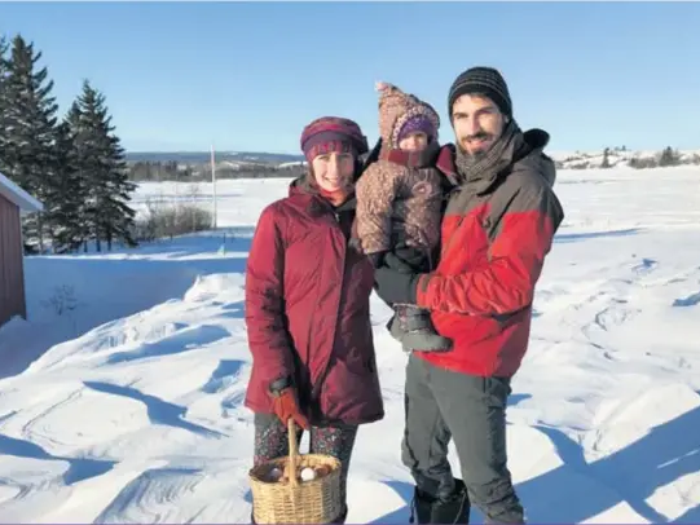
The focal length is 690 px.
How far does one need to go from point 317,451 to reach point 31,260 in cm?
1597

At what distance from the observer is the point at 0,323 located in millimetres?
11725

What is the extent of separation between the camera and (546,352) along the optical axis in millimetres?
5974

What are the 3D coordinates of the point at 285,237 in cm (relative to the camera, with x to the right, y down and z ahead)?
(-24, -9, 251)

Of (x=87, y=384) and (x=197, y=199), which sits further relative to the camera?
(x=197, y=199)

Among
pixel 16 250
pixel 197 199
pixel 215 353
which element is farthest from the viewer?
pixel 197 199

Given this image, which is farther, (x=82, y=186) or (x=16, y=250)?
(x=82, y=186)

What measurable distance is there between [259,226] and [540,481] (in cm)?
192

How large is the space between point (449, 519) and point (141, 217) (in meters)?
37.6

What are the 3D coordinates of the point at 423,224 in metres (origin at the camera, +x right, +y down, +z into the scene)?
(0.26, -0.13, 2.45)

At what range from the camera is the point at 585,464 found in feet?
11.9

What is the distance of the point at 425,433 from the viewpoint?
2572 mm

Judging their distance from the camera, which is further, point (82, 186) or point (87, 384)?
point (82, 186)

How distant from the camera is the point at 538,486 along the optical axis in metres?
3.35

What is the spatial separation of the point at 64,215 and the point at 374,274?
26.4 m

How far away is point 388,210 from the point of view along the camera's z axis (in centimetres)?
241

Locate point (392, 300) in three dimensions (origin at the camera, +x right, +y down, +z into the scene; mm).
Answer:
(146, 131, 2395)

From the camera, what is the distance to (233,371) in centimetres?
576

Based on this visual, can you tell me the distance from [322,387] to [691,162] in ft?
282

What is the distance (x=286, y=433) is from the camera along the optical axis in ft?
8.63

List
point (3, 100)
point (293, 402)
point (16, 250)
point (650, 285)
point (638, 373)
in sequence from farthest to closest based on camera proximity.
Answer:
point (3, 100), point (16, 250), point (650, 285), point (638, 373), point (293, 402)

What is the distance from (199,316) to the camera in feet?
28.6

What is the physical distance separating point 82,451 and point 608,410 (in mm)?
3239
